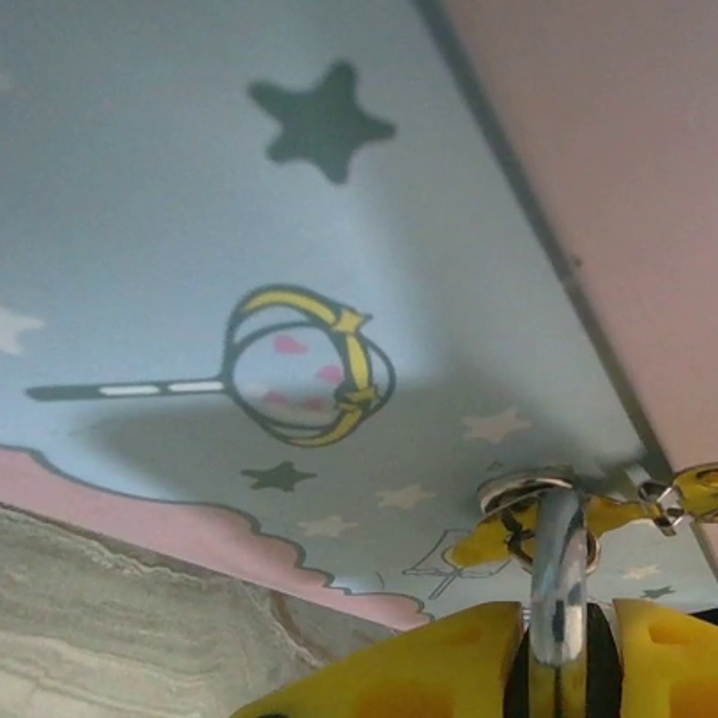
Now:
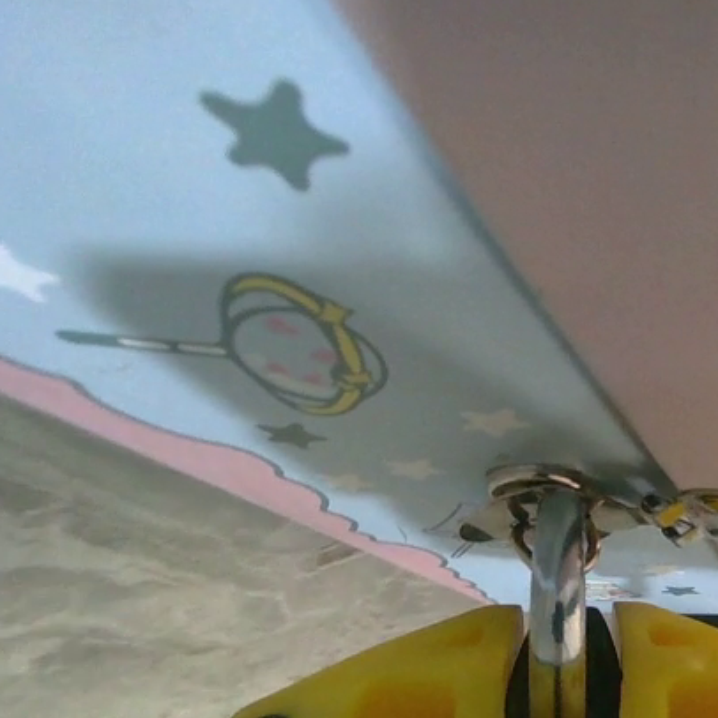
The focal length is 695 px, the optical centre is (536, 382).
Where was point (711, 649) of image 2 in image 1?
on the gripper
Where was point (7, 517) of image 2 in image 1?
out of view
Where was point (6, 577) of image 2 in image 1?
out of view
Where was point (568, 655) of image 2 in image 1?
moved
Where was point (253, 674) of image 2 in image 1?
out of view
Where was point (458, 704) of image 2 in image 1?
on the gripper
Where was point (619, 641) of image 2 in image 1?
on the gripper
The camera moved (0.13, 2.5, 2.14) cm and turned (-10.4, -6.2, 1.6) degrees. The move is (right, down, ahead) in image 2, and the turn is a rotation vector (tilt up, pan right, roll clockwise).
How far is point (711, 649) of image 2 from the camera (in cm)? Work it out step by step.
Same point in image 1: it moves with the camera, so can't triangulate
Depth by eye: about 7.5 cm
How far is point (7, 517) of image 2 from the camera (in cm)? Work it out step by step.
Same point in image 1: out of view, so can't triangulate
Depth by eye: about 9.9 cm
